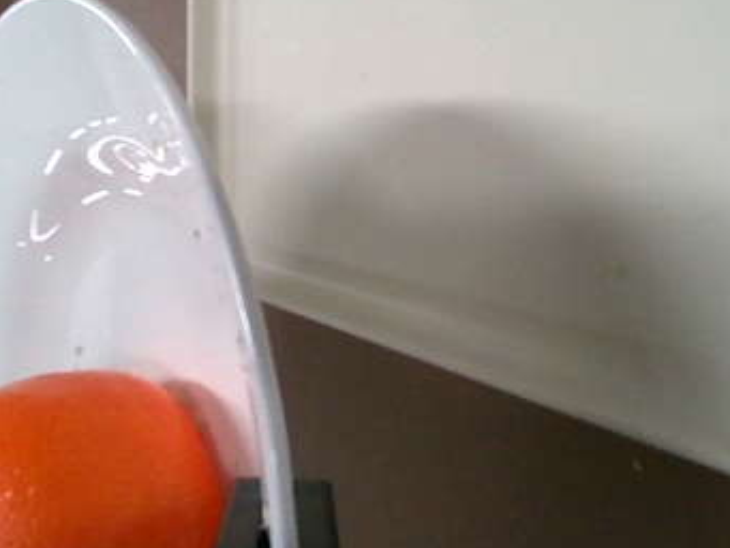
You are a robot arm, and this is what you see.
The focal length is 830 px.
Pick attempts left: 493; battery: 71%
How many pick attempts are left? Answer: There are 493 pick attempts left.
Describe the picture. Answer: A tilted, shiny white dish with a rounded orange-red object in it is seen close up, with a dark brown surface and a pale panel behind.
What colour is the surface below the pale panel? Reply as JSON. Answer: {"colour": "dark brown"}
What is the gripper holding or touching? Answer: The gripper appears to be holding the rim of a white dish.
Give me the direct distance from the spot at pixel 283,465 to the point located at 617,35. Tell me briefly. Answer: approx 12.3 centimetres
